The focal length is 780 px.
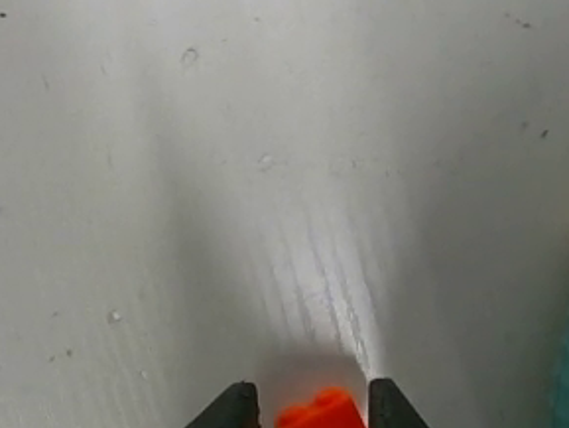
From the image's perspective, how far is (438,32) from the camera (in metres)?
0.159

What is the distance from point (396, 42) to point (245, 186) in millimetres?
42

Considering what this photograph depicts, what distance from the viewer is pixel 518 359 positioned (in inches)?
6.28

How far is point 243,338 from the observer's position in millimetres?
151

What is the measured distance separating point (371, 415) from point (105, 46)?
0.082 m

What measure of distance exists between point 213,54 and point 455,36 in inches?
1.92

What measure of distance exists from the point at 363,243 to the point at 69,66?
6.4 centimetres

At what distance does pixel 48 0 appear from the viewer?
0.484 ft

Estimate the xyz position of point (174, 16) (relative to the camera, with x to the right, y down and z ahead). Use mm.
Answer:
(-20, -36, 151)

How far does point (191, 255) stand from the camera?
0.150 metres

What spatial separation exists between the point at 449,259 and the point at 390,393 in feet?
0.127

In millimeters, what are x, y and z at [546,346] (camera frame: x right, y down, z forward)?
(56, 28, 160)

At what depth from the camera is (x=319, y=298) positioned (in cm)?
15.3

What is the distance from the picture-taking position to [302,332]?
0.501 feet

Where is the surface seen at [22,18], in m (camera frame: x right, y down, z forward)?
(-0.046, -0.034, 0.147)

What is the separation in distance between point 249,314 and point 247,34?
53 mm

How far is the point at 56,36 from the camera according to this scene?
147 mm

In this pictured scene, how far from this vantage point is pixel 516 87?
0.528 ft
